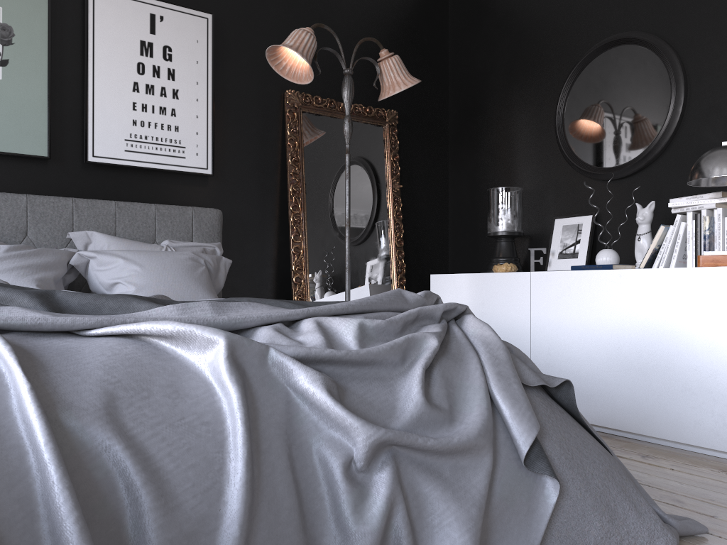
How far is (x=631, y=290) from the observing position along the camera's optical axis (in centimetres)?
323

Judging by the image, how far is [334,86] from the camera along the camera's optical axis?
472cm

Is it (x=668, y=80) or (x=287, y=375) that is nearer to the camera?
(x=287, y=375)

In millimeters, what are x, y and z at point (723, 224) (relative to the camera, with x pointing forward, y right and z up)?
(3165, 1812, 304)

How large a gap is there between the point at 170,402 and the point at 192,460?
146 millimetres

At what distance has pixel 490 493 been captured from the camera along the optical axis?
1579mm

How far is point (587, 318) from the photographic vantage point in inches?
136

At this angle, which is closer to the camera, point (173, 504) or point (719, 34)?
point (173, 504)

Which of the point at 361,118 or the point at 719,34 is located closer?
the point at 719,34

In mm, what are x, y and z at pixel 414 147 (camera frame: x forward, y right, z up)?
(5150, 421, 1128)

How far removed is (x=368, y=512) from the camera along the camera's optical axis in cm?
137

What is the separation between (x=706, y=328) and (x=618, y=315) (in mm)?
453

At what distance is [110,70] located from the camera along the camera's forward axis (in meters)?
3.77

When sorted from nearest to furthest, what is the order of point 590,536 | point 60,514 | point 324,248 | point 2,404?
1. point 60,514
2. point 2,404
3. point 590,536
4. point 324,248

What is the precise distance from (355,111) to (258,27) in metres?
0.91

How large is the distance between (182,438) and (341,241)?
3412mm

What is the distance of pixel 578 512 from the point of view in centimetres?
169

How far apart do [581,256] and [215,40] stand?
2.82 meters

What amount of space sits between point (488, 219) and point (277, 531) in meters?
3.60

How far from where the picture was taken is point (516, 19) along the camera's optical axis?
4.74 metres

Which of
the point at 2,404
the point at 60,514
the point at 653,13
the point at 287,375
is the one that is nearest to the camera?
the point at 60,514

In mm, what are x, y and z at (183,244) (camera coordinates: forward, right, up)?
(3842, -1099, 248)

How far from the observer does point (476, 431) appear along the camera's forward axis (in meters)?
1.56
